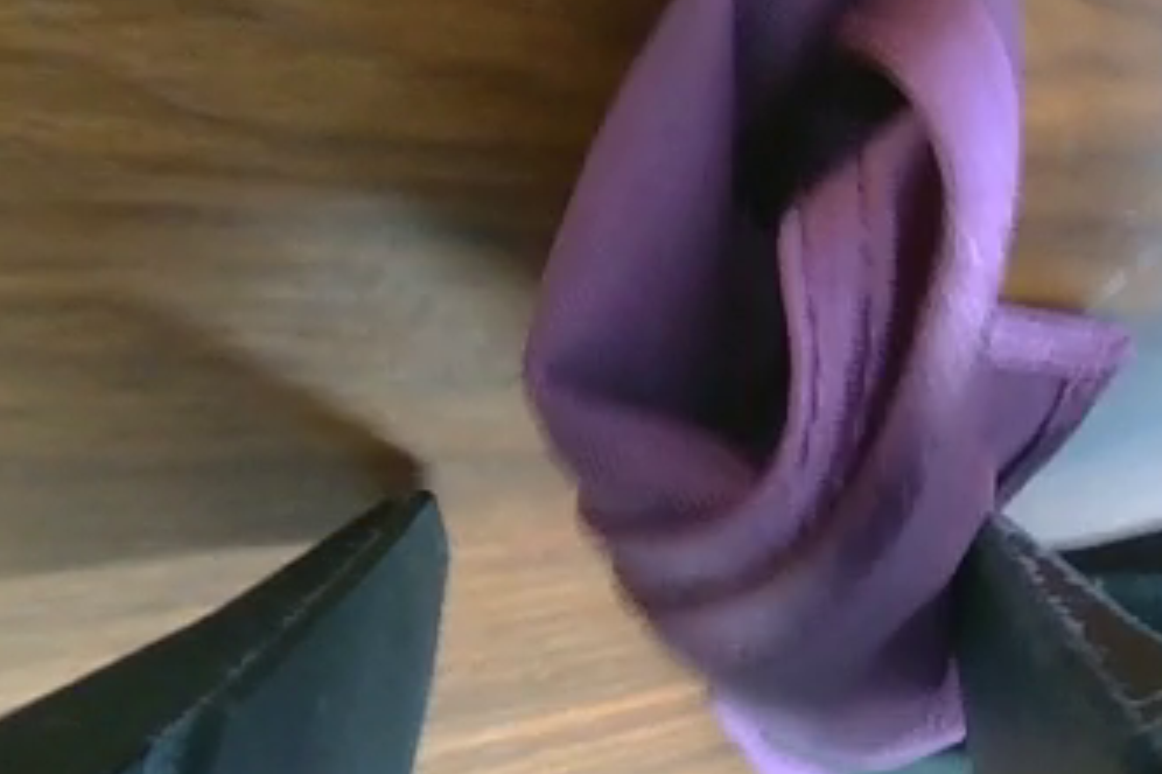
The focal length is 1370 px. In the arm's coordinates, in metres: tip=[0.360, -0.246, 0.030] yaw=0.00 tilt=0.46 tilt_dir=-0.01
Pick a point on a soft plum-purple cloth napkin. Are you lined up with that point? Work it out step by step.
Soft plum-purple cloth napkin: at (782, 204)
Going straight down, the gripper lands at: (633, 419)
Gap right in the picture ≈ 0.008 m
Gap up in the picture ≈ 0.047 m
Picture right, in the arm's axes = (cos(yaw), sin(yaw)) = (cos(0.00), sin(0.00)) = (1.000, 0.000)
Picture up, in the arm's axes = (-sin(yaw), cos(yaw)) = (0.000, 1.000)
Move = gap right × picture right + gap up × picture up = 0.008 × (1.000, 0.000) + 0.047 × (0.000, 1.000) = (0.008, 0.047) m
New position = tip + move = (0.360, -0.246) + (0.008, 0.047) = (0.368, -0.199) m
Distance to move = √(0.008² + 0.047²) = 0.048 m
Lined up (within 0.02 m)? 0.048 ≥ 0.02, so no
